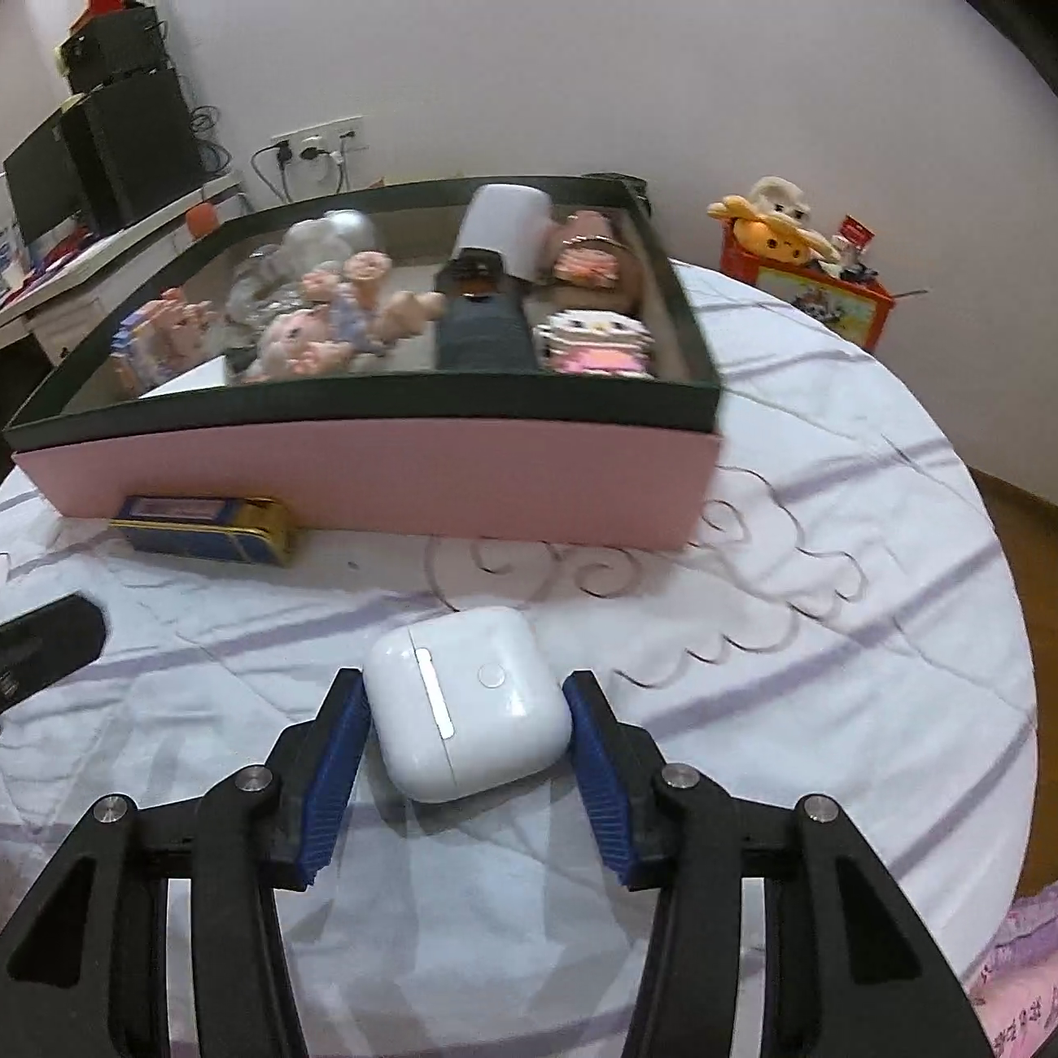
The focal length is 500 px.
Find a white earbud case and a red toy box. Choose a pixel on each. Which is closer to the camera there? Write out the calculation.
White earbud case: at (473, 709), depth: about 10.0 cm
Red toy box: at (815, 294), depth: about 63.1 cm
Comparison: 10.0 < 63.1
Closer to the camera: white earbud case
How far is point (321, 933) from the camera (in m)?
0.09
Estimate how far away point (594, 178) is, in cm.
23.1
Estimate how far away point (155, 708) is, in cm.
13.3
